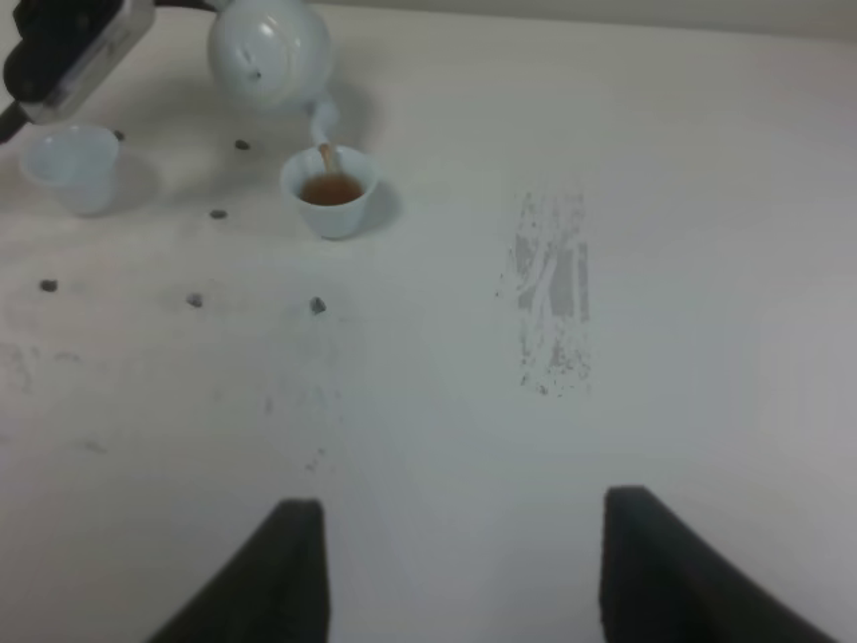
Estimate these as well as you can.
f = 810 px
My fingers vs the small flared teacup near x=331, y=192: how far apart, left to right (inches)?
2 inches to the left

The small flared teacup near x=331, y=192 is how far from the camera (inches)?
around 20 inches

